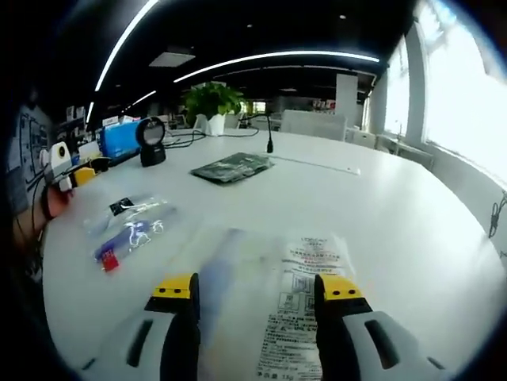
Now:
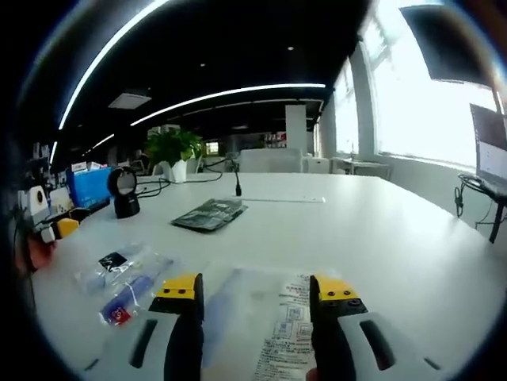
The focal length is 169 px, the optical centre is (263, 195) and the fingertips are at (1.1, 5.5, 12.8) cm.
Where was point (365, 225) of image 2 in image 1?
[394, 210]
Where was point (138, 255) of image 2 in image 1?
[146, 202]
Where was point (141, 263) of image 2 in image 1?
[146, 209]
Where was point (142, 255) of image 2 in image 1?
[150, 201]
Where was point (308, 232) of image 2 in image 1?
[330, 202]
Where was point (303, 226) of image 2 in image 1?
[327, 194]
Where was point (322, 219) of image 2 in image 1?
[350, 191]
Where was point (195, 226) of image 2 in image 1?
[211, 177]
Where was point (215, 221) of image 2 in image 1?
[233, 173]
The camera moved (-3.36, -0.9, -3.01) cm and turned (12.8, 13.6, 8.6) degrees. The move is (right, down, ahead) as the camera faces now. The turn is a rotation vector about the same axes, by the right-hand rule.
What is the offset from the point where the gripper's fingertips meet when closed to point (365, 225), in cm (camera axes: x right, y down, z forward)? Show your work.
Match in image 1: (394, 210)
Lens distortion: too large to triangulate
Depth by eye ≈ 28.6 cm
Right of the camera ≈ 20.1 cm
Down from the camera ≈ 5.9 cm
From the fingertips = (right, down, depth) - fingertips = (20.1, 5.9, 28.6) - (1.1, 5.5, 12.8) = (19.0, 0.4, 15.8) cm
Between the fingers? no
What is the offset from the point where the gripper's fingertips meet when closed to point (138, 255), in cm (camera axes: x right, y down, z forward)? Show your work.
Match in image 1: (146, 202)
Lens distortion: too large to triangulate
Depth by eye ≈ 19.3 cm
Right of the camera ≈ -19.3 cm
Down from the camera ≈ 9.2 cm
From the fingertips = (right, down, depth) - fingertips = (-19.3, 9.2, 19.3) - (1.1, 5.5, 12.8) = (-20.4, 3.7, 6.5) cm
Between the fingers? no
